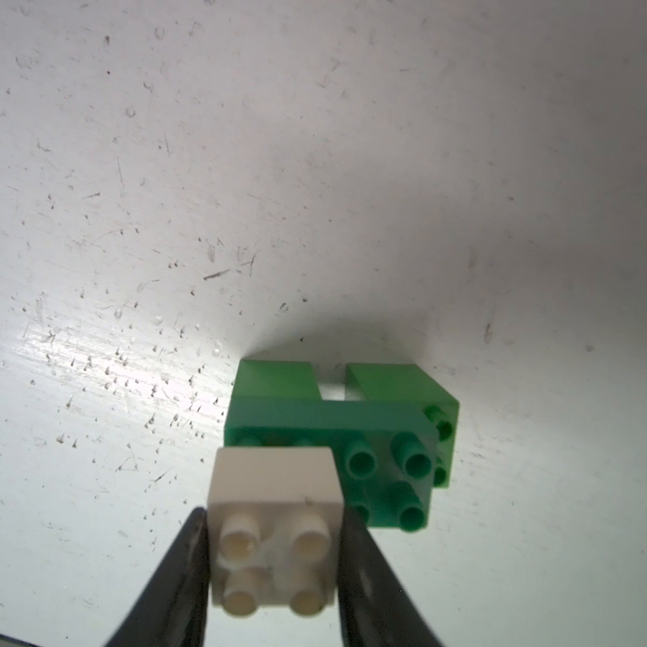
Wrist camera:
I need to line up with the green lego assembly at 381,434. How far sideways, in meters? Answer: Right 0.032 m.
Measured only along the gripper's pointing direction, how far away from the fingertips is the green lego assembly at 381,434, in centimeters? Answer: 2.2 cm.
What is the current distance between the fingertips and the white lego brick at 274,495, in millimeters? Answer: 20 mm.
